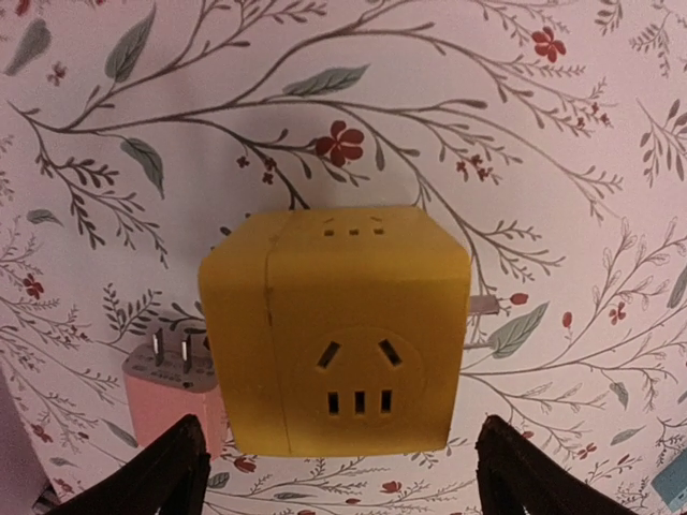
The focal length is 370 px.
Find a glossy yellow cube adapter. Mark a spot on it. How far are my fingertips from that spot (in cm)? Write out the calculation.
Where the fingertips would meet: pixel (341, 441), depth ≈ 9.3 cm
Glossy yellow cube adapter: pixel (335, 308), depth ≈ 7.5 cm
Forward = object depth - fingertip depth = 7.5 - 9.3 = -1.8 cm
Right of the fingertips ≈ -0.1 cm
Down from the fingertips ≈ -4.1 cm
Straight-line distance = sqrt(forward^2 + right^2 + down^2) = sqrt((-1.8)^2 + (-0.1)^2 + (-4.1)^2) = 4.5 cm
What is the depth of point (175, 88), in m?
0.115
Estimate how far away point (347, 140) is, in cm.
12.1
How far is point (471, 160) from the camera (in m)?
0.123
